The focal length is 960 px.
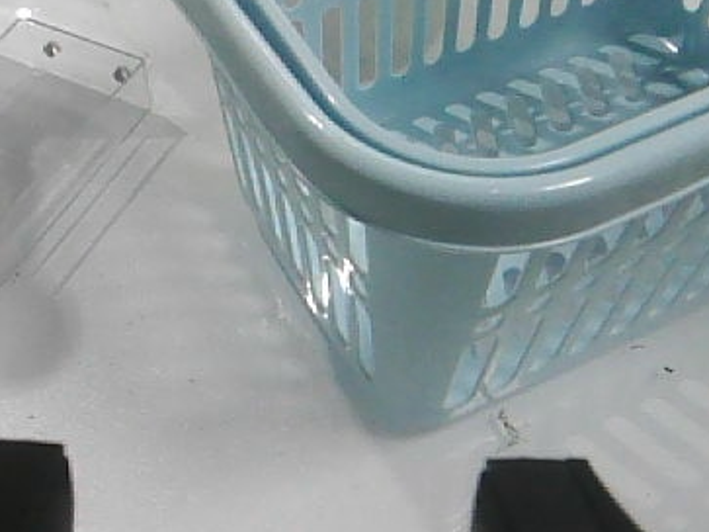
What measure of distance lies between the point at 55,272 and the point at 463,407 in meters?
0.200

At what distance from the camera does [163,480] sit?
381 millimetres

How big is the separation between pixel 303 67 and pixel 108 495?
20.7cm

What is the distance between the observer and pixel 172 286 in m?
0.439

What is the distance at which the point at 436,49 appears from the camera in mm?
486

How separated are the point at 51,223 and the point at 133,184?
0.148ft

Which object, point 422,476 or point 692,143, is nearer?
point 692,143

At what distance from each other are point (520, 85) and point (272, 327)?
0.192 m

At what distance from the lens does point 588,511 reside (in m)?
0.102

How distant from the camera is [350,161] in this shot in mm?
237

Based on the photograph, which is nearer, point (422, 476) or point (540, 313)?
point (540, 313)

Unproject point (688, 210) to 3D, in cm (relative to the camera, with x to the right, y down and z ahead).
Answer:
(11.0, -1.8, 32.9)

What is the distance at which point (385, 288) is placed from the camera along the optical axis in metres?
0.308

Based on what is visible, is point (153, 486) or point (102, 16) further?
point (102, 16)

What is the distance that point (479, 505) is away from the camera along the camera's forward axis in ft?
0.366

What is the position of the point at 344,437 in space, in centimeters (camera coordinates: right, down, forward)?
(-0.4, 7.1, 39.6)

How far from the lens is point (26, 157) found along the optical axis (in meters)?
0.487

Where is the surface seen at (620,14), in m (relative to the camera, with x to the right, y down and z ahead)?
(0.141, -0.133, 0.530)

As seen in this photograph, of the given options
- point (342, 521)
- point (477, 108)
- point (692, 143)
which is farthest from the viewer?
point (477, 108)

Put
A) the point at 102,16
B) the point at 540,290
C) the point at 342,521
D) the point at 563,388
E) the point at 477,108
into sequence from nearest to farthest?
the point at 540,290
the point at 342,521
the point at 563,388
the point at 477,108
the point at 102,16

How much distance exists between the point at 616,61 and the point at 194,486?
316mm

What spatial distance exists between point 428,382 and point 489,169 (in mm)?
135

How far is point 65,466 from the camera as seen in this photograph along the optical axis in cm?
10.7
